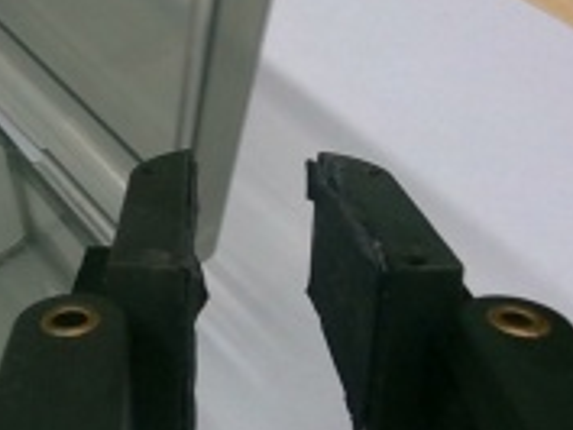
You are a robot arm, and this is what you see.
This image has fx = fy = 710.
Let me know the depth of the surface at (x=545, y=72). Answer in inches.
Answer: 10.4in
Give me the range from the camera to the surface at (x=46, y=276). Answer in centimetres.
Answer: 18.7cm
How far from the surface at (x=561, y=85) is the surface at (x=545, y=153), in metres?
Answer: 0.035m
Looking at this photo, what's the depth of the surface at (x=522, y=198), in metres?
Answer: 0.230m
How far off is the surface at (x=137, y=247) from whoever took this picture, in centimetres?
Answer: 7.6cm
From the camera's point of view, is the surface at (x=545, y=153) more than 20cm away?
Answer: yes
